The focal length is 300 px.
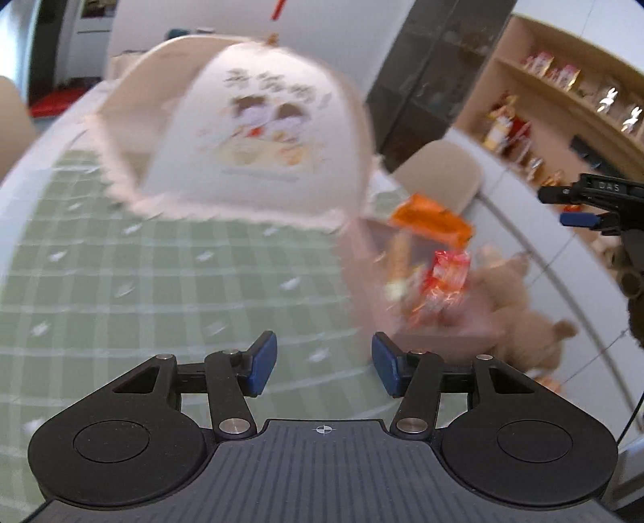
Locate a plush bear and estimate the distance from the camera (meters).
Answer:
(519, 298), 0.413 meters

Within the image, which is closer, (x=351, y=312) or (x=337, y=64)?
(x=351, y=312)

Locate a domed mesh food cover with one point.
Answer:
[250, 133]

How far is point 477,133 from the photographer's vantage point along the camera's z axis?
1.32 m

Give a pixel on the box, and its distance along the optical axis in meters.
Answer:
[362, 257], 0.383 meters

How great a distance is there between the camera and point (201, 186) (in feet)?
1.32

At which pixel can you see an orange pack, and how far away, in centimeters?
(431, 223), 53.7 centimeters

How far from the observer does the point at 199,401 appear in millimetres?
228

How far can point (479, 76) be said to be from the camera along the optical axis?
115.3 cm

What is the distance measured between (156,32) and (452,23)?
1.74 meters

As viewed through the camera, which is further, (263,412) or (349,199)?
(349,199)

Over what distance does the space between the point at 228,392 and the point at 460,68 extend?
1806mm

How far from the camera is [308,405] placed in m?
0.27

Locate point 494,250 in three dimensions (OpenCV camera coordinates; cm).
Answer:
(31.5, -2.8, 49.2)

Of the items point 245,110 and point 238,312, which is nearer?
point 238,312

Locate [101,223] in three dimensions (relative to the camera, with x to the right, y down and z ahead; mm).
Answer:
(-288, -56, 313)

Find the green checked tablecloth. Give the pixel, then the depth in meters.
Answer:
[160, 282], 0.298 meters

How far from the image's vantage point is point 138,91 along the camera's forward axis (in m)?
0.50

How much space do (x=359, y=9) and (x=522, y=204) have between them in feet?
5.28

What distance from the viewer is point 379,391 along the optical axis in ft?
1.01

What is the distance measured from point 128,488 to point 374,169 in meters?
0.85

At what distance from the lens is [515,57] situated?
105.7 cm
